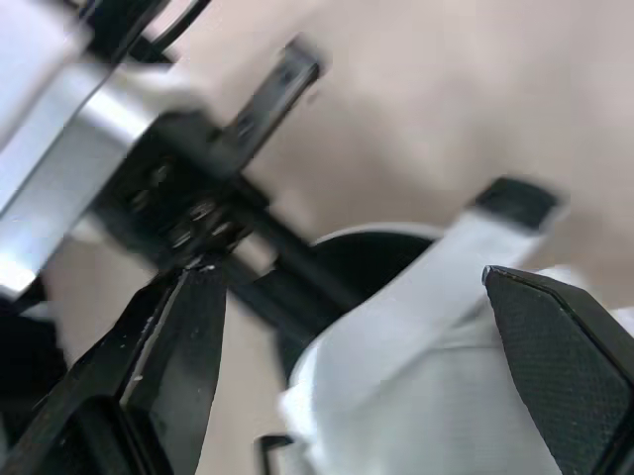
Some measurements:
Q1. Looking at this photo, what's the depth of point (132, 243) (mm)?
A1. 108 millimeters, roughly.

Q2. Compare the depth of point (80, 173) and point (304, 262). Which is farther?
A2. That would be point (304, 262).

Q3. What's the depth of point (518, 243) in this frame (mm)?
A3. About 102 millimeters.

